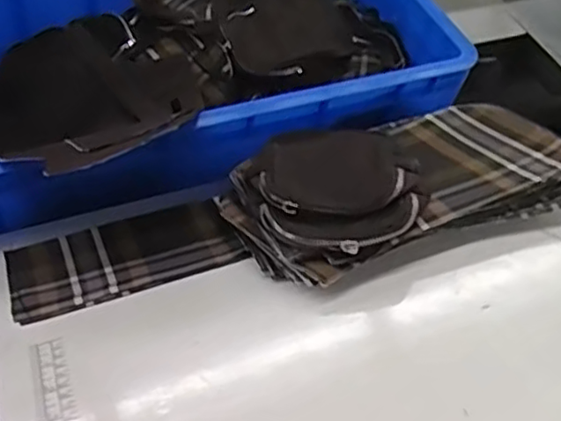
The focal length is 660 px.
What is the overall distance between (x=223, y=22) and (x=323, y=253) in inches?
14.06

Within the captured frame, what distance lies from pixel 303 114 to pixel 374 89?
78 millimetres

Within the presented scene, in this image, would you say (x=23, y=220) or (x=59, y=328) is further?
(x=23, y=220)

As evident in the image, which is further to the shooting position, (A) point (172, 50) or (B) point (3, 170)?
(A) point (172, 50)

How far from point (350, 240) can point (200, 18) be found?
401 mm

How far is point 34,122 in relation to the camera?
67.2cm

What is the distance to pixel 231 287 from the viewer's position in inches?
19.71

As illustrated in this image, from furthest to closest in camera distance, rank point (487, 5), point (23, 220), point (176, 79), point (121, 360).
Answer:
point (487, 5), point (176, 79), point (23, 220), point (121, 360)

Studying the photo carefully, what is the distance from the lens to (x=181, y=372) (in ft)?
1.517

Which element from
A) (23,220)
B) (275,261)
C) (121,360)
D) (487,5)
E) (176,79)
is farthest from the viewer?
(487,5)

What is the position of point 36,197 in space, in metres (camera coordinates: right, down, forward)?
(-0.212, -0.011, 0.565)

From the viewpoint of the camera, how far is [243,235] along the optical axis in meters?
0.537

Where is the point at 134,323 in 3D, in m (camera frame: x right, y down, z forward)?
(-0.106, 0.082, 0.475)

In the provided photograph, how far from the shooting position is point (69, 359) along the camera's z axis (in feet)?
1.478

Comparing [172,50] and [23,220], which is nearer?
[23,220]

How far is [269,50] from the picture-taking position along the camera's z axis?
0.725 metres

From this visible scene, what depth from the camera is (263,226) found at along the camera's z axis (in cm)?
51.4

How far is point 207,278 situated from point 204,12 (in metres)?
0.378

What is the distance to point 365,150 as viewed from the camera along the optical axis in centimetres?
59.2

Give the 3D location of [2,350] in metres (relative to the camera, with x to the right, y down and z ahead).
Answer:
(-0.197, 0.100, 0.459)

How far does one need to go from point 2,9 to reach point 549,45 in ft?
2.597

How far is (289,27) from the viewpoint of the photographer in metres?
0.725

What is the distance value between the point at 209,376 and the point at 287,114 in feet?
0.910
